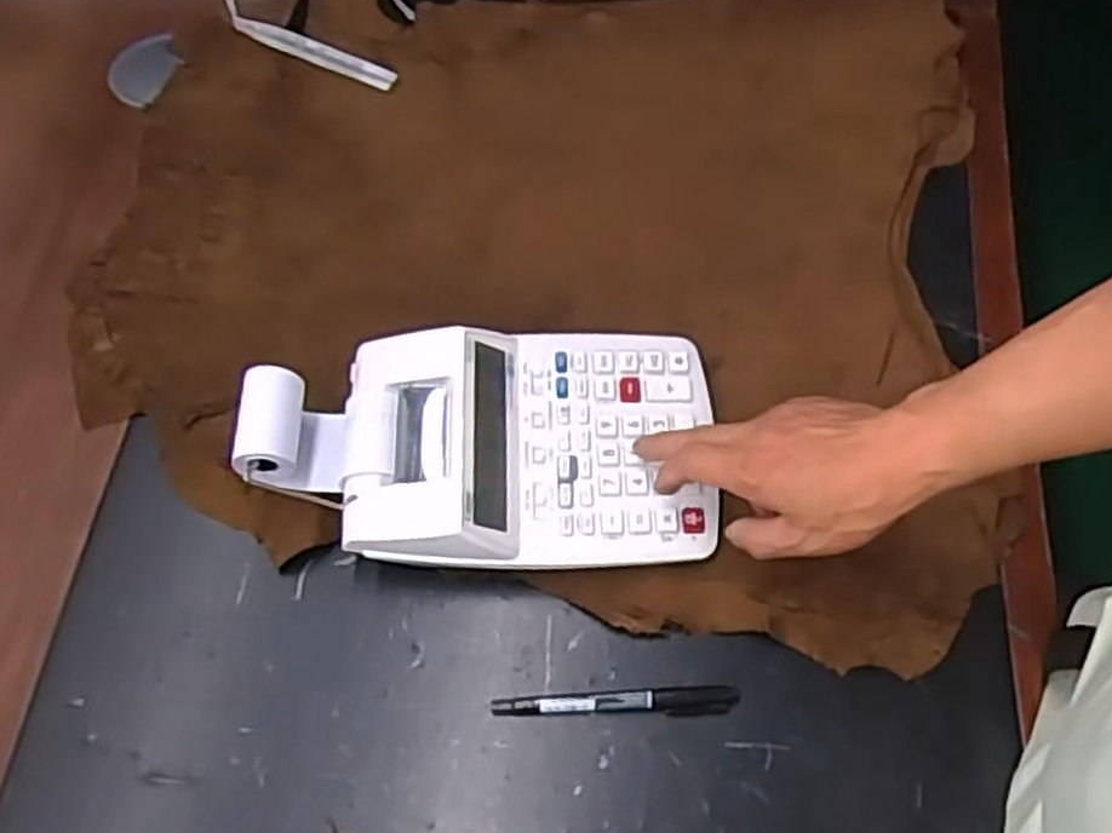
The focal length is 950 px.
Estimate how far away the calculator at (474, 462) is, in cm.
57.6
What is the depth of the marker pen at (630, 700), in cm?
53.9
